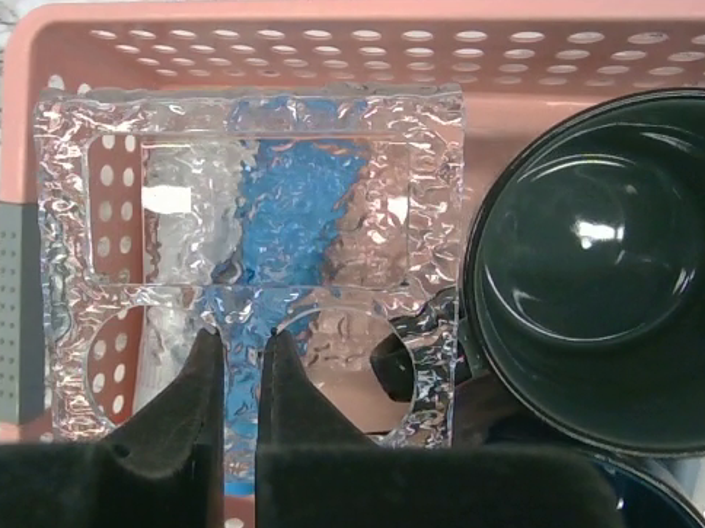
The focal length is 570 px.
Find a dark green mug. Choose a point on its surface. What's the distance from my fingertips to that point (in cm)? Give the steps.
Where the fingertips would meet: pixel (254, 343), depth ≈ 14.9 cm
Dark green mug: pixel (606, 296), depth ≈ 21.5 cm
Ahead = object depth - fingertip depth = 21.5 - 14.9 = 6.6 cm
Right of the fingertips ≈ 13.1 cm
Down from the fingertips ≈ -0.9 cm
Straight-line distance = √(ahead² + right² + down²) = √(6.6² + 13.1² + (-0.9)²) = 14.7 cm
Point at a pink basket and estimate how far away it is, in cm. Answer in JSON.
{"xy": [389, 21], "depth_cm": 15.6}
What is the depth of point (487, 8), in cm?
14.7
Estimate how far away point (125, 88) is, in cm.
23.2
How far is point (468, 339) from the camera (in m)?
0.153
